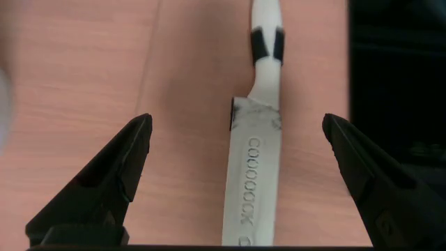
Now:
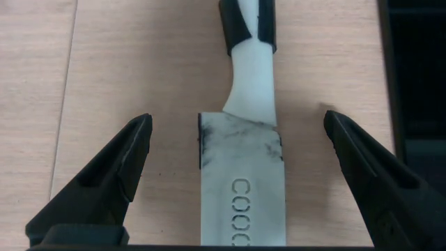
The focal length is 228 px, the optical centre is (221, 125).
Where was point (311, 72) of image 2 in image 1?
[302, 82]
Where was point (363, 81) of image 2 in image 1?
[333, 91]
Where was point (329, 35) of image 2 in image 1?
[316, 61]
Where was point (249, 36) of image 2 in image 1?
[268, 54]
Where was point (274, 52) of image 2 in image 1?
[281, 66]
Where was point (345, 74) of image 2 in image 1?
[322, 85]
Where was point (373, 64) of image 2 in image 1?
[340, 81]
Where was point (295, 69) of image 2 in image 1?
[292, 79]
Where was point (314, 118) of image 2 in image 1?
[301, 109]
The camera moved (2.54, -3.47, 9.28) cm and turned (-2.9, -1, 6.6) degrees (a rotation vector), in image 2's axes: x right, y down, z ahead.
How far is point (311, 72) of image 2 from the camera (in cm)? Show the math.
In image 1: (302, 82)
Lens distortion: small
Corrected for the turn = (302, 82) rotated by (2.9, 1, -6.6) degrees = (301, 60)
Shift in y = 60 - 72 = -12 px
Pixels from centre = 60 - 125 = -65 px
Depth = (focal length · move down - pixels from centre · move ahead) / shift = (228 · (-3.47) - (-65) · 9.28) / (-12) = (-791.16 - (-603.2)) / (-12) = -187.96 / (-12) = 15.7 cm
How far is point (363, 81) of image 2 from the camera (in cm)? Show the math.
In image 1: (333, 91)
Lens distortion: small
Corrected for the turn = (333, 91) rotated by (2.9, 1, -6.6) degrees = (334, 66)
Shift in x = 334 - 363 = -29 px
Pixels from centre = 334 - 221 = 113 px
Depth = (focal length · move right - pixels from centre · move ahead) / shift = (228 · 2.54 - 113 · 9.28) / (-29) = (579.12 - 1048.64) / (-29) = -469.52 / (-29) = 16.2 cm
